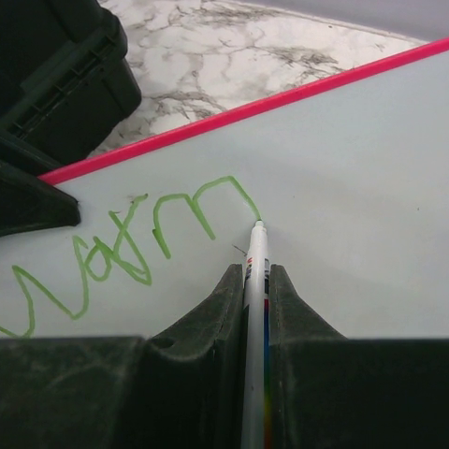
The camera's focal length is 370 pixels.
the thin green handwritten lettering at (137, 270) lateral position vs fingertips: 2.5 in left
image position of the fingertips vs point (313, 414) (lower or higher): Higher
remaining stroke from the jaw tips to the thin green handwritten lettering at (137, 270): 0.9 in
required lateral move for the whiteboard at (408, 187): Right
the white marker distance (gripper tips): 2.8 in
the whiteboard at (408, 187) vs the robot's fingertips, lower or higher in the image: Higher
